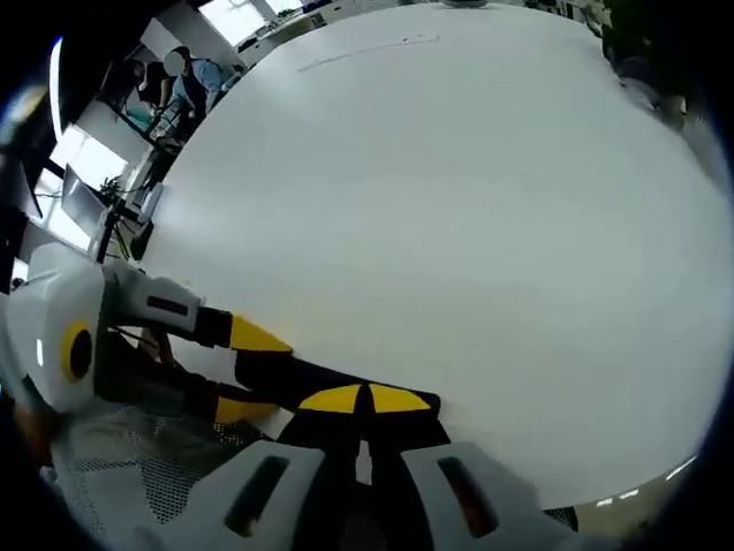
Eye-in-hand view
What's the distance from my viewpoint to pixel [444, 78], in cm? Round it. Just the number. 21
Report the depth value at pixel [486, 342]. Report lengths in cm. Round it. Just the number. 13
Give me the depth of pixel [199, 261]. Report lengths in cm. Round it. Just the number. 25
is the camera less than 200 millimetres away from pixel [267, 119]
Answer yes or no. No.
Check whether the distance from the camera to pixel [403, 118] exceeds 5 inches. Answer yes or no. Yes.
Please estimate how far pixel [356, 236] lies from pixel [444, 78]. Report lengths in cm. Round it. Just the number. 23
